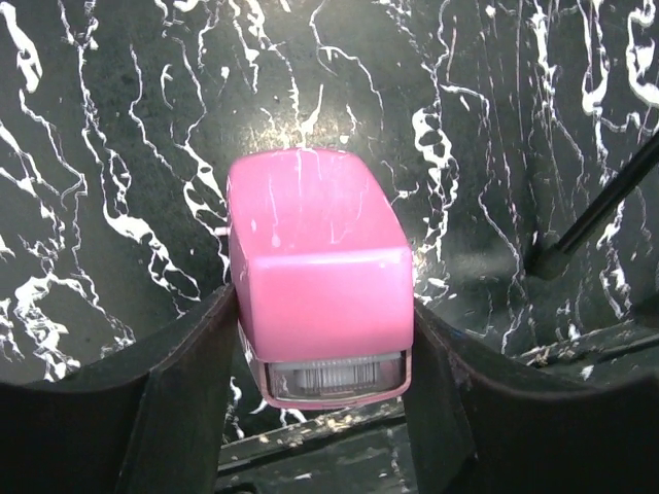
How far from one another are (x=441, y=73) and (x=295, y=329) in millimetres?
252

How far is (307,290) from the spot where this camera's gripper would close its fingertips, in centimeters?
5.7

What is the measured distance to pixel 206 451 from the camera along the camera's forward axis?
0.099 m

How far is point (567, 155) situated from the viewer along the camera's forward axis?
0.984 feet

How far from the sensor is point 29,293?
27.3 centimetres

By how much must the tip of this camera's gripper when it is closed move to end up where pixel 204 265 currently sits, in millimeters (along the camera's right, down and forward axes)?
(-80, -8, 133)

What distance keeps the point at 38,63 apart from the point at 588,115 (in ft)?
1.256

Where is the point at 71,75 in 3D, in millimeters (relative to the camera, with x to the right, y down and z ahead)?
(-162, -113, 257)

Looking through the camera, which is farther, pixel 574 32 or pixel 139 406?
pixel 574 32

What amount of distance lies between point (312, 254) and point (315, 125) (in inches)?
8.05

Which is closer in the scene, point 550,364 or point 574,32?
point 574,32

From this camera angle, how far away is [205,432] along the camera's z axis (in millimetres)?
98

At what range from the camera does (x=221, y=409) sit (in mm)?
116

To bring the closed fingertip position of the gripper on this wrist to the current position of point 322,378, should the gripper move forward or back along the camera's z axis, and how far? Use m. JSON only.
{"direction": "back", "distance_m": 0.048}

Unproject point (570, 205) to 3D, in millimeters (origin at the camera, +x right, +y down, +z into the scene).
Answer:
(190, -34, 305)

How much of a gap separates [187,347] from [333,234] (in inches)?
1.68

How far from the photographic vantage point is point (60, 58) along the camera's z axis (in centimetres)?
25.5

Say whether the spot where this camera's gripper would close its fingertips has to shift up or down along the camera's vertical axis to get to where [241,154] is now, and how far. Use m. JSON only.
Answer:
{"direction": "up", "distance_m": 0.083}

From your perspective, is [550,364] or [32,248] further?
[550,364]

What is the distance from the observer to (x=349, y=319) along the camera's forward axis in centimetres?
9.5

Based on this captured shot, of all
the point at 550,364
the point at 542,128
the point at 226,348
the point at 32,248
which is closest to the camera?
the point at 226,348

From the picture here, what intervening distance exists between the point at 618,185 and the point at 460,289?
121 mm

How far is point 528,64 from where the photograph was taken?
0.287 metres

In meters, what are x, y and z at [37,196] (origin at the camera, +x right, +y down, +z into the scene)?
(-0.189, -0.036, 0.265)

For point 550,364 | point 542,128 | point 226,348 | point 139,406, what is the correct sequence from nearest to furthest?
point 139,406 < point 226,348 < point 542,128 < point 550,364

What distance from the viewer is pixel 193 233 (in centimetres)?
27.9

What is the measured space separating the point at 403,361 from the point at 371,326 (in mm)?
28
